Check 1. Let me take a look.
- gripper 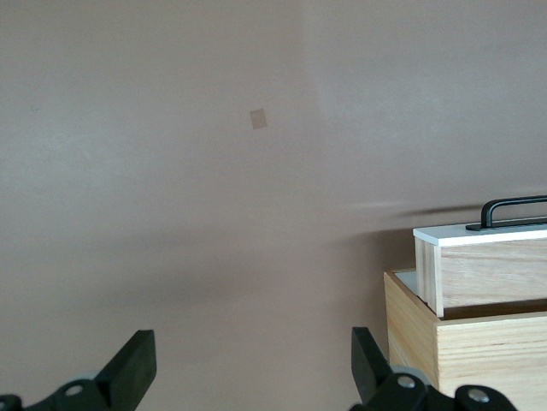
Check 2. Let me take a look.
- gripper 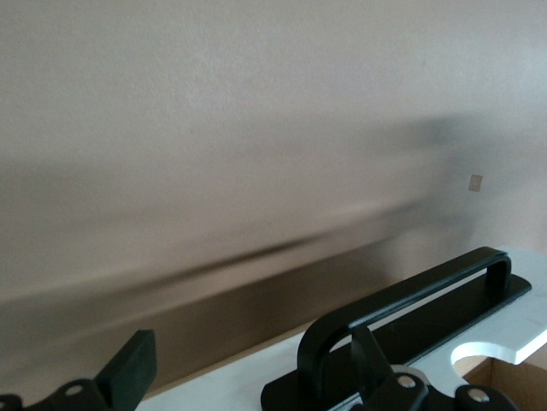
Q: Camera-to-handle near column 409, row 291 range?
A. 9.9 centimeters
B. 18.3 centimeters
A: B
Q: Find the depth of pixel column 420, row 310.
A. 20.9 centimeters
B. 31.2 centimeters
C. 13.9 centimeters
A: A
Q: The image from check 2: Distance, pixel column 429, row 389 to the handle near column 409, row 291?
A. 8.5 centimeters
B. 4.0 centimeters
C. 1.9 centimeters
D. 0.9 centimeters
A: A
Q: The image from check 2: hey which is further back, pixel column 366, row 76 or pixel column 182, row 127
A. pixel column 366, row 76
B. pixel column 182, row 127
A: A
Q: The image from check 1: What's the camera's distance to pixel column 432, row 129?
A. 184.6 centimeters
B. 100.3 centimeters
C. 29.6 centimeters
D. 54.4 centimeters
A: D
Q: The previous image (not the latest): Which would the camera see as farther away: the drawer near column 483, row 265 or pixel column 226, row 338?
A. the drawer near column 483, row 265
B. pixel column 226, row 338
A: B
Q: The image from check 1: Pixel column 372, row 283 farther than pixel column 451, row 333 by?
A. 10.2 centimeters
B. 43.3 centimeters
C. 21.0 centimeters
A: C
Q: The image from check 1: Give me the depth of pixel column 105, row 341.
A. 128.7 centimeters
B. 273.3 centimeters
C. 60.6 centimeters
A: C
